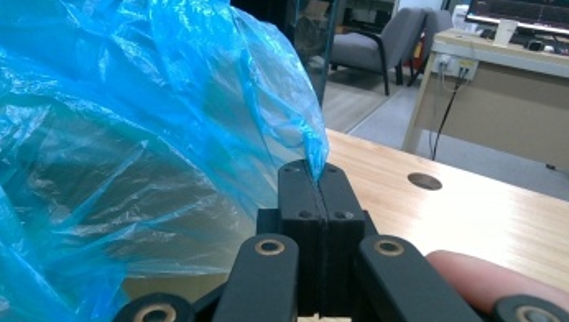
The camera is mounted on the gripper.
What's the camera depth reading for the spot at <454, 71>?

1.54 m

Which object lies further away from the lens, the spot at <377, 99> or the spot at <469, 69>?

The spot at <377, 99>

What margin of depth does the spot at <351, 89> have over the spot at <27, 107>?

3.27 m

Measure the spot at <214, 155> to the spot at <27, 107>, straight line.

0.06 m

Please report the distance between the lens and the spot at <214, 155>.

0.13 m

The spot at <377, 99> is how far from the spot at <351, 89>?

0.30 m

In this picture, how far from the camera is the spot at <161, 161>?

0.12 m

